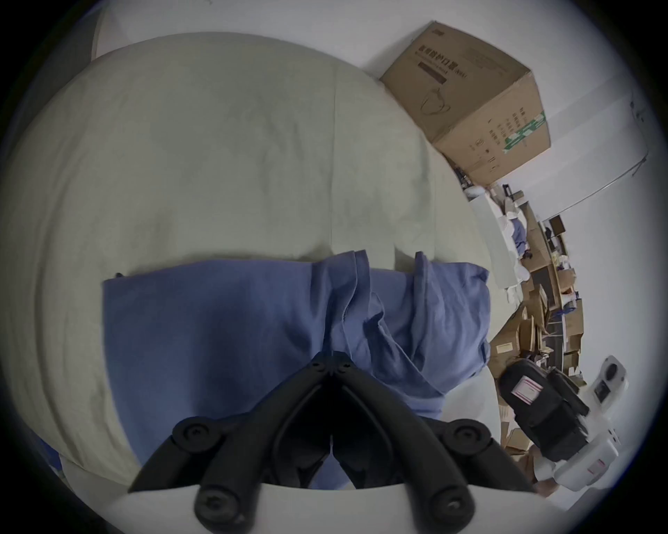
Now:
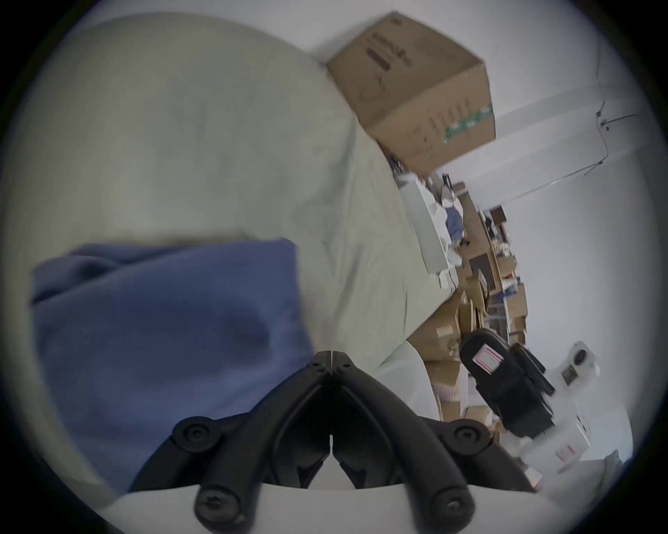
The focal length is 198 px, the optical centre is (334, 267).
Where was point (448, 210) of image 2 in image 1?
[513, 222]
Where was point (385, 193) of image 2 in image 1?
[459, 207]
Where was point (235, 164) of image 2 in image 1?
[337, 180]
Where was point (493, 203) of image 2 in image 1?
[552, 212]
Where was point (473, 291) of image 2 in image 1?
[534, 307]
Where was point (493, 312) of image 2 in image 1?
[552, 329]
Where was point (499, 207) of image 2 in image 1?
[558, 216]
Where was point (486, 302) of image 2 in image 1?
[546, 318]
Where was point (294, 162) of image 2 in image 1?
[385, 179]
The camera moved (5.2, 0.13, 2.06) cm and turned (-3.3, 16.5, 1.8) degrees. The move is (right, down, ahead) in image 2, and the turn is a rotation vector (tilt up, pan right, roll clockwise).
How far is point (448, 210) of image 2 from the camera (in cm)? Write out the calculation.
In image 1: (513, 222)
Lens distortion: too large to triangulate
Estimated depth ≈ 84.5 cm
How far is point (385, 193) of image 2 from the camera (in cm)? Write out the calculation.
In image 1: (459, 207)
Lens distortion: too large to triangulate
Estimated depth ≈ 47.4 cm
